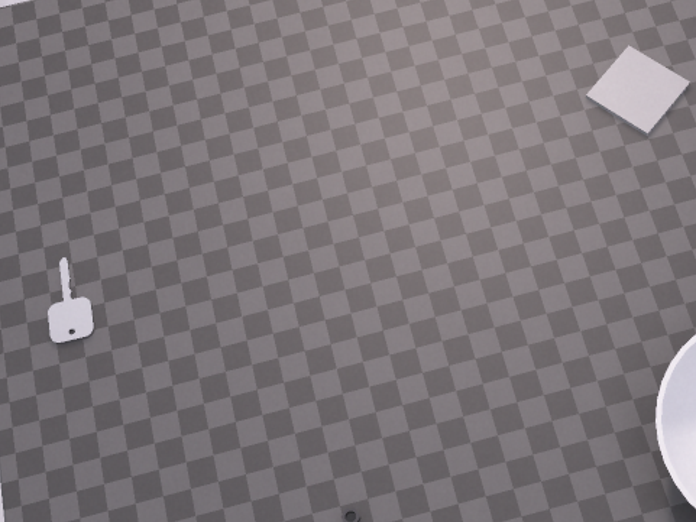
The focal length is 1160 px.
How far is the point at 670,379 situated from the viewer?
2.074ft

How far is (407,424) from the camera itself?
682mm

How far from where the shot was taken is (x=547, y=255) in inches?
28.23

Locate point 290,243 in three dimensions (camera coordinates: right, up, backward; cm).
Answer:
(-3.7, 1.1, -74.2)

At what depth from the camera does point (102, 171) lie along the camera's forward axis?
0.781 meters

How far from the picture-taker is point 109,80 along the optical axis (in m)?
0.811

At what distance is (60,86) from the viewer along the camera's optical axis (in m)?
0.814

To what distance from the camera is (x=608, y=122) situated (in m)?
0.751

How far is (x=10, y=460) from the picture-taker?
0.704 m

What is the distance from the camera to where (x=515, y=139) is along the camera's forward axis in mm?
754
